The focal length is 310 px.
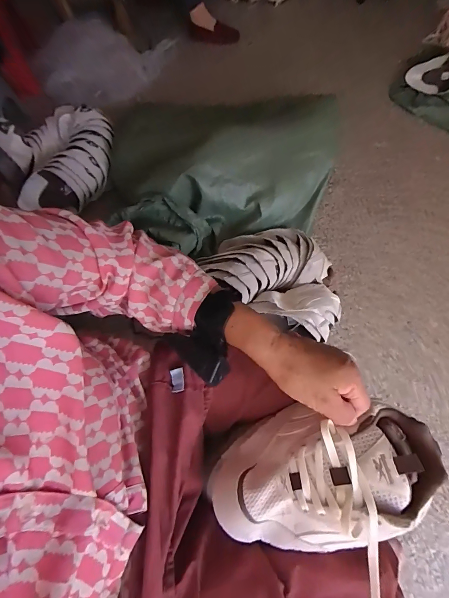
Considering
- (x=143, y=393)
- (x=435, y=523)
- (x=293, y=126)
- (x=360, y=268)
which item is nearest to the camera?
(x=143, y=393)

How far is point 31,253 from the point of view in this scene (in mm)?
240

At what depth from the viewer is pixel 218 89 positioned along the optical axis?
1301mm

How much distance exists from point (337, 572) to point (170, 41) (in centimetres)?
155.4

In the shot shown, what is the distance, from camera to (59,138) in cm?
97.8

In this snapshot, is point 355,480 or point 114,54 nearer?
point 355,480

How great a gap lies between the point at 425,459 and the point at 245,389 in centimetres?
20.1

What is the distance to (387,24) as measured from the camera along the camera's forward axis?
1.385m

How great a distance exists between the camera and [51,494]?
0.245 metres

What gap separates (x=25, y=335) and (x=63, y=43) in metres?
1.395

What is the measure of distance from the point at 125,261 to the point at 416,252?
1006 mm

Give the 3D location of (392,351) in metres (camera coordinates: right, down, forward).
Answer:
(0.471, 0.147, 0.864)

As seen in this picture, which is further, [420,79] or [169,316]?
[420,79]

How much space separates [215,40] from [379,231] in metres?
1.078

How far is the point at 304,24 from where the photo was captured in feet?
4.255

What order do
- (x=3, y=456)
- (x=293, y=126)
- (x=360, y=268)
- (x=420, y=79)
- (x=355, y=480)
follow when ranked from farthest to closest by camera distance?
(x=420, y=79)
(x=360, y=268)
(x=293, y=126)
(x=355, y=480)
(x=3, y=456)

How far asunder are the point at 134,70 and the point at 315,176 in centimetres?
86.2

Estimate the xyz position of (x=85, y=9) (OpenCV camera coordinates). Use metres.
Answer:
(-0.561, -1.175, 1.227)

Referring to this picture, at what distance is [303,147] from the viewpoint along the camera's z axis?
0.875 m

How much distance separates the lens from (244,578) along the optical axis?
1.076 feet

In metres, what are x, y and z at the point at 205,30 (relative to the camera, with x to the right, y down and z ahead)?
(-0.080, -1.128, 1.271)

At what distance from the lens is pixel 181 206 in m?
0.865
